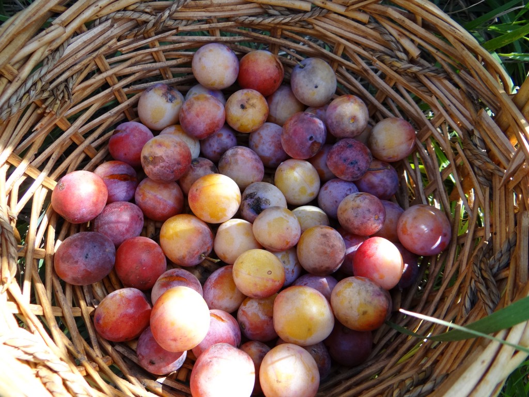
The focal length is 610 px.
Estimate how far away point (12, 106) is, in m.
0.34
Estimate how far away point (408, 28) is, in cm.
38.8
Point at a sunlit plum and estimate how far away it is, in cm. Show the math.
Location: (180, 319)
Edges: (171, 351), (188, 287)
Size in the image = √((188 − 171)² + (351 − 287)²) = 66 px
True size ≈ 3.5 cm
Depth = focal length × true size / size in the image = 610 × 3.5 / 66 = 32.3 cm
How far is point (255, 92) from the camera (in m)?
0.41
